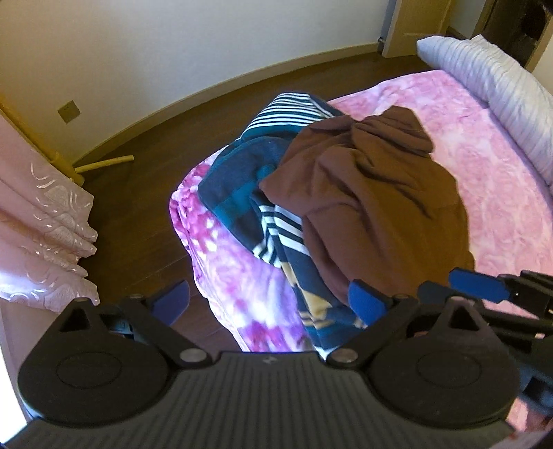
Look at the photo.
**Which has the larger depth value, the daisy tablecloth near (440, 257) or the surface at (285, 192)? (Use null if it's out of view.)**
null

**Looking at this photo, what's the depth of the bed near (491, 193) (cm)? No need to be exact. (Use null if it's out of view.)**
40

